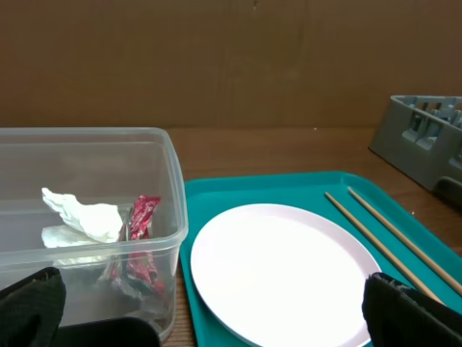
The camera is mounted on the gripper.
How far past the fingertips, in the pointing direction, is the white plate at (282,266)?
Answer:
6.8 inches
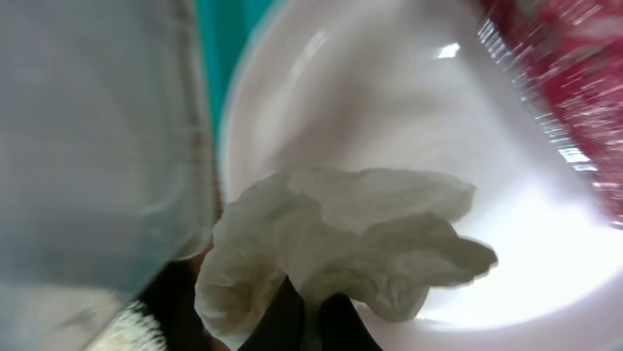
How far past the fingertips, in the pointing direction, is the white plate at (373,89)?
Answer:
2.2 inches
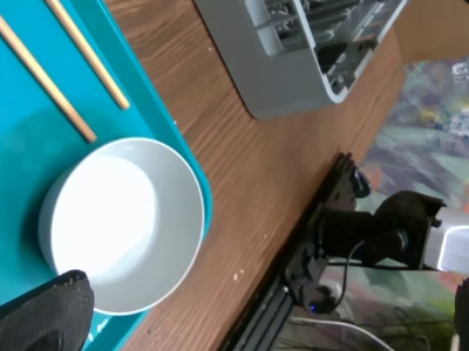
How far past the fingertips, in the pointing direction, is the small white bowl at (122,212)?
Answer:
7.0 inches
